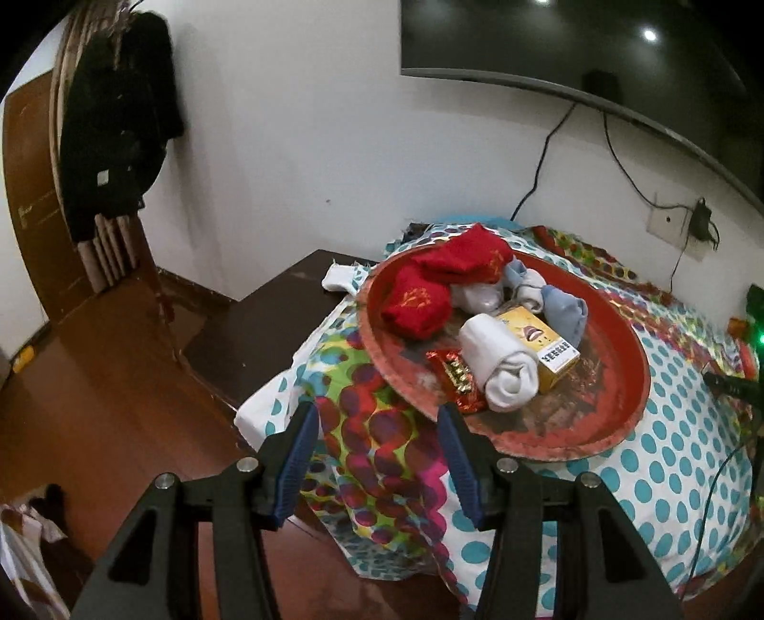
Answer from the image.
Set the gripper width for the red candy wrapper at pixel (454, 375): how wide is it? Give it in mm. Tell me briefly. The real width of the red candy wrapper at pixel (454, 375) is roughly 25 mm.
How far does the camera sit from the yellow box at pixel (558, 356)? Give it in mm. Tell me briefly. Looking through the camera, the yellow box at pixel (558, 356) is about 226 mm away.
